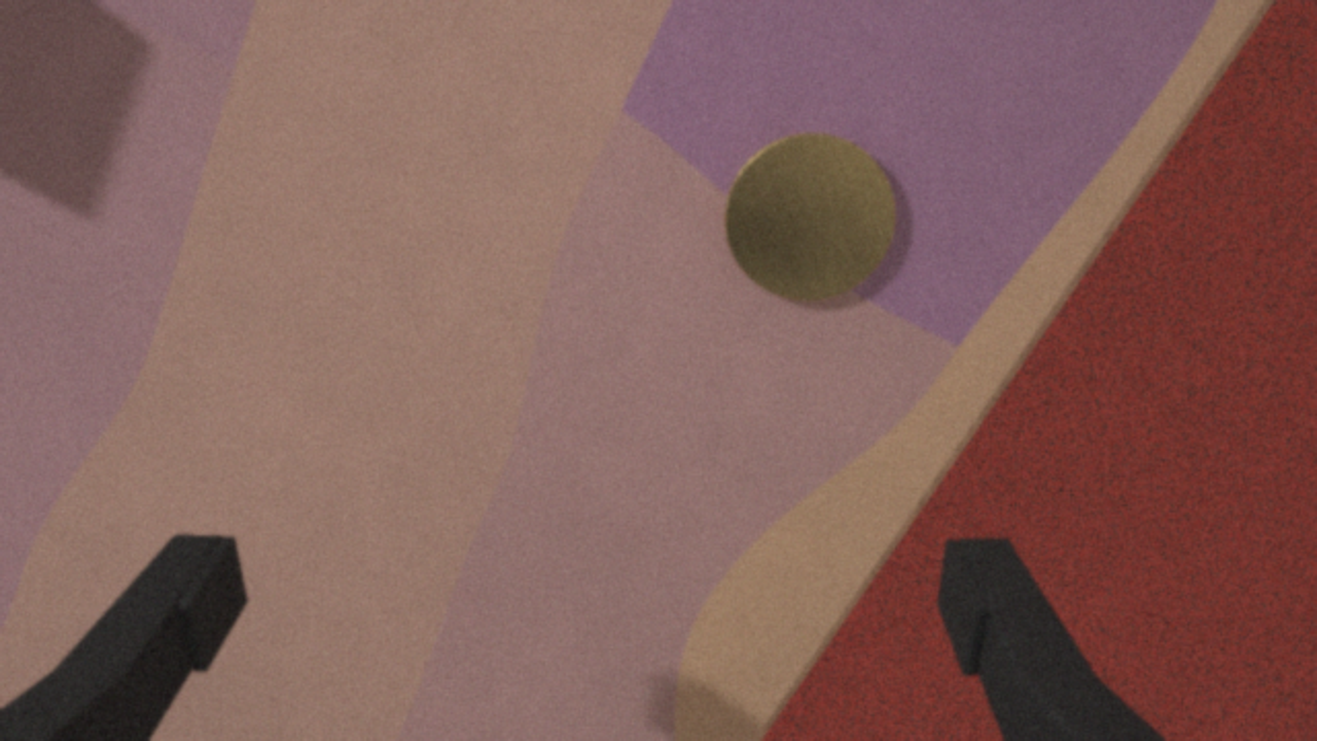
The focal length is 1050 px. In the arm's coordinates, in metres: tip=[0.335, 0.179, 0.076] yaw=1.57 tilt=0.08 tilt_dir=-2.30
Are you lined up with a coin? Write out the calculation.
Coin: at (809, 217)
Going straight down, the gripper lands at: (619, 445)
Offset right in the image ≈ 0.028 m
Offset up in the image ≈ 0.039 m
Image right, in the arm's axes = (cos(yaw), sin(yaw)) = (cos(1.57), sin(1.57)) = (0.001, 1.000)
Image up, in the arm's axes = (-sin(yaw), cos(yaw)) = (-1.000, 0.001)
Move = offset right × image right + offset up × image up = 0.028 × (0.001, 1.000) + 0.039 × (-1.000, 0.001) = (-0.039, 0.028) m
Goal = tip + move = (0.335, 0.179) + (-0.039, 0.028) = (0.296, 0.207) m
Distance to move = √((-0.039)² + 0.028²) = 0.048 m
Lined up (within 0.02 m)? 0.048 ≥ 0.02, so no
